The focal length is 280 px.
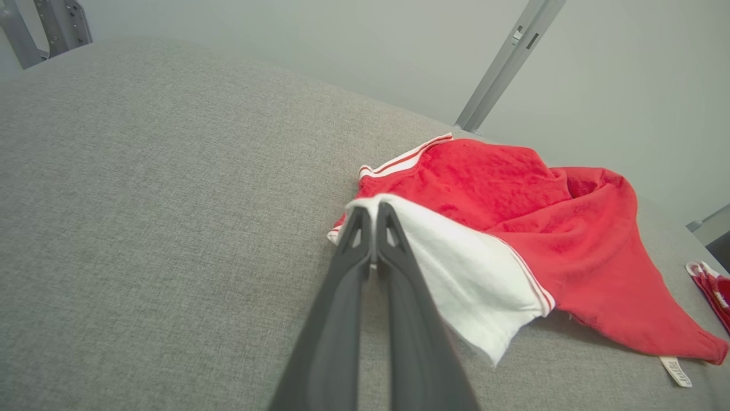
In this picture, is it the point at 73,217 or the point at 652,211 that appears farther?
the point at 652,211

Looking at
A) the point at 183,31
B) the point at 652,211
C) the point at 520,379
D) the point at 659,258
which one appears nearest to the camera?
the point at 520,379

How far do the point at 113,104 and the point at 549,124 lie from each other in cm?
89.5

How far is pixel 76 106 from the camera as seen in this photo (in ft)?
0.76

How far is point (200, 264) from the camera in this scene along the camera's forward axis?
17.5 cm

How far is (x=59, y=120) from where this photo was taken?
0.21m

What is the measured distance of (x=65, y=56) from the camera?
285 millimetres

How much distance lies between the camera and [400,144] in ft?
1.10

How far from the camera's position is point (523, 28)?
1.946ft

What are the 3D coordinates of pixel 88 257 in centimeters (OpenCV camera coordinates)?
(-16.7, 3.7, 15.8)

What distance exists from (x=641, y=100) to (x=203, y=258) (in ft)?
3.28

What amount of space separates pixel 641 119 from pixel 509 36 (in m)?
0.46

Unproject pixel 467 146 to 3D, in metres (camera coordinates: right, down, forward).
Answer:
(0.118, -0.058, 0.320)

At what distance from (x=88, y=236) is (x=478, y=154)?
343mm

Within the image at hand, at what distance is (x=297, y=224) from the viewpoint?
0.22 meters

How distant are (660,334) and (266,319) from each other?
35.4cm

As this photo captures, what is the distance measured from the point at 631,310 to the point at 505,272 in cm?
21.3

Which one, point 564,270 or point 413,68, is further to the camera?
point 413,68

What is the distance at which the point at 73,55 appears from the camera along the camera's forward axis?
0.29 metres

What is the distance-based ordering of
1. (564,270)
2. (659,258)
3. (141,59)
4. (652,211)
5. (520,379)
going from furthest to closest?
(652,211) → (659,258) → (141,59) → (564,270) → (520,379)

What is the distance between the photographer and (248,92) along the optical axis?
317mm

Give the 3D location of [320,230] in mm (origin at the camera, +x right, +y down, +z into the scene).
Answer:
(-35, 27, 218)

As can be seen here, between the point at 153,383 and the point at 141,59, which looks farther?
the point at 141,59
